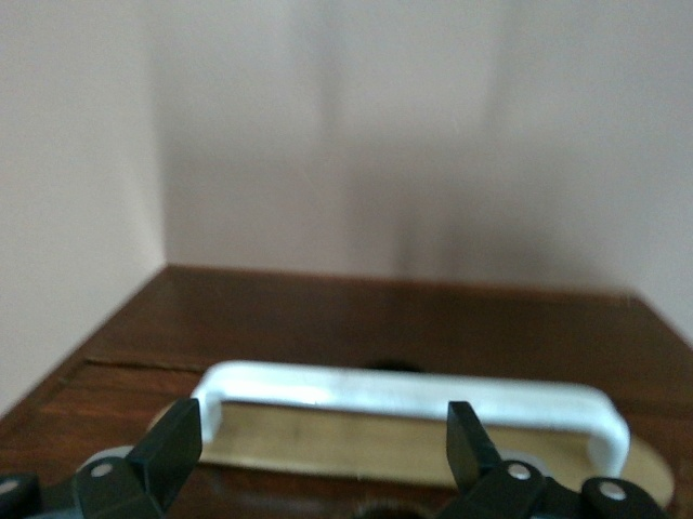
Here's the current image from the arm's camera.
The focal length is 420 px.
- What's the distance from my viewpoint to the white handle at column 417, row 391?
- 6.2 inches
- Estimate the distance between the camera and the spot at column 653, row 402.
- 7.9 inches
